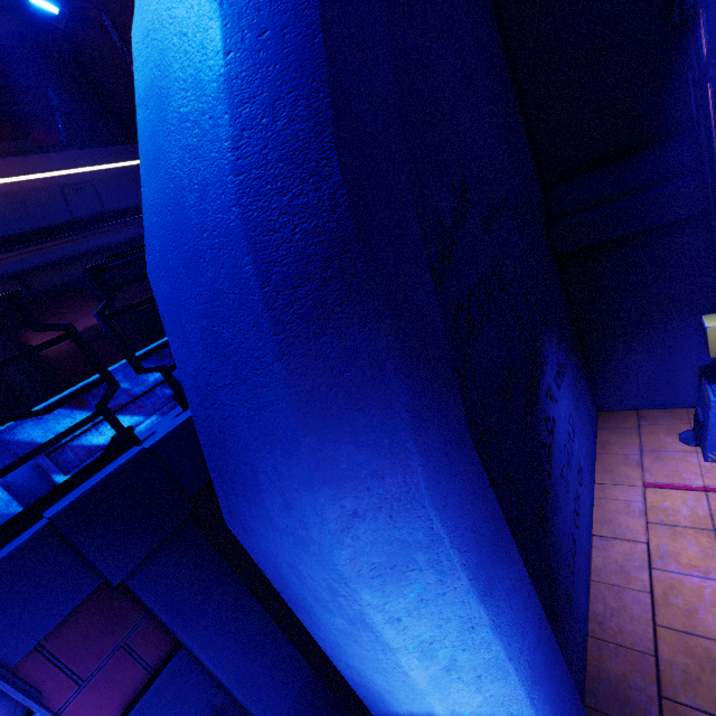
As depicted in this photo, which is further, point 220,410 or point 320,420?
point 220,410

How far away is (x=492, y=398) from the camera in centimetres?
309

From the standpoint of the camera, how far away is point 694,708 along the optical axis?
3451 mm

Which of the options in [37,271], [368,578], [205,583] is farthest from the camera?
[37,271]

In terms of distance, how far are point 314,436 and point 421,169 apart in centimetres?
220

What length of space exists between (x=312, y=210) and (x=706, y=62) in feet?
17.3

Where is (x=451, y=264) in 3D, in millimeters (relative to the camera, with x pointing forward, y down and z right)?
(2832, -739, 739)

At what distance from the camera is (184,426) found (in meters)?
2.68

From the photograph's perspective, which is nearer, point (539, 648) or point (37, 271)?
point (539, 648)

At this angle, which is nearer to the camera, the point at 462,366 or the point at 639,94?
the point at 462,366

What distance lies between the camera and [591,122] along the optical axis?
5.48 metres

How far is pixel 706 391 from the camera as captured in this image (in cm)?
542

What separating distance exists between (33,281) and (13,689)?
785cm

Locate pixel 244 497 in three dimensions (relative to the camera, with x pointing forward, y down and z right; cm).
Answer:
(187, 73, -59)

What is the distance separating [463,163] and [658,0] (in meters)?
4.13

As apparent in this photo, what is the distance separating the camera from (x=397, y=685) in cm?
200

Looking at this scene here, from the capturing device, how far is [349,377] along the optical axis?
1459 mm

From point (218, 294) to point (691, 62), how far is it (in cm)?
566

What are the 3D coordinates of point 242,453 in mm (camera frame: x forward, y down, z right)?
(1777, 475, -575)

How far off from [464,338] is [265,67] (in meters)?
2.11

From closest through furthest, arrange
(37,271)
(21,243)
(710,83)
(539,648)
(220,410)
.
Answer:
(220,410), (539,648), (710,83), (21,243), (37,271)

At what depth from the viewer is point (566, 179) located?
6.00 metres

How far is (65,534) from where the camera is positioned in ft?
6.75
